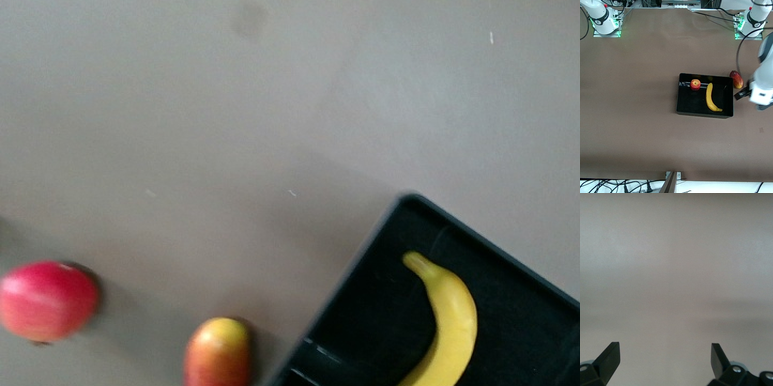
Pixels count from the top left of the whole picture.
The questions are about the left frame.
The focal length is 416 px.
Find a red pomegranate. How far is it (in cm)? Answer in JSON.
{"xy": [47, 300], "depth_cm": 38.9}
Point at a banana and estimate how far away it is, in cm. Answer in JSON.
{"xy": [433, 351], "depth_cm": 39.6}
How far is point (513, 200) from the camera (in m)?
0.39
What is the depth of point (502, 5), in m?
0.35
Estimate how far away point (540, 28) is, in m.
0.35
